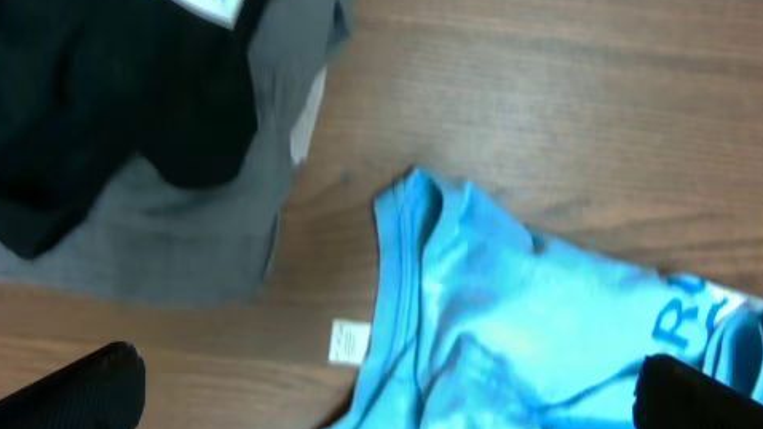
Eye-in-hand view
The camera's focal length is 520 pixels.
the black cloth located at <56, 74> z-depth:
0.16 meters
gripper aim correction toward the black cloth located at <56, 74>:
0.11 meters left, then 0.03 meters up
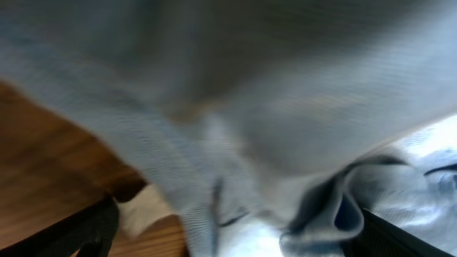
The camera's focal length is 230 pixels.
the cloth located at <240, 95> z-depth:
0.06 meters
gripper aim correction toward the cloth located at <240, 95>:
0.00 meters right, then 0.05 meters up
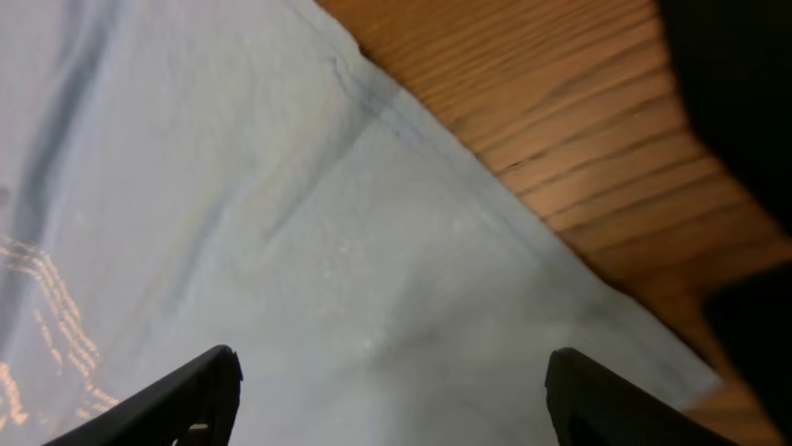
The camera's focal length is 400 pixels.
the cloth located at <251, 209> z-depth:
0.21 meters
